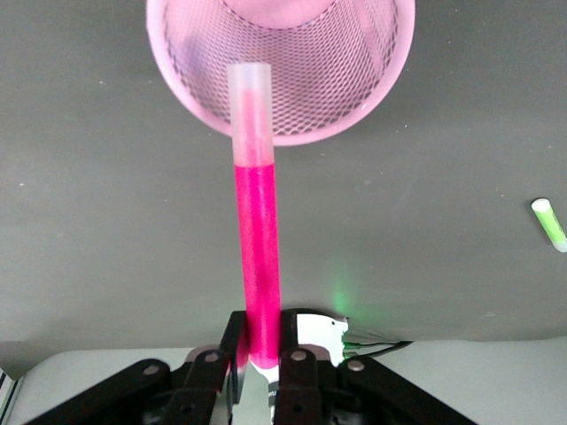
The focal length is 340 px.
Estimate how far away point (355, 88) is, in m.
0.149
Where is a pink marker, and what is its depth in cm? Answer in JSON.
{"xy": [249, 79], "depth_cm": 10.9}
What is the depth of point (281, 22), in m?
0.198
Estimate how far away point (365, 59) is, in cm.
14.8
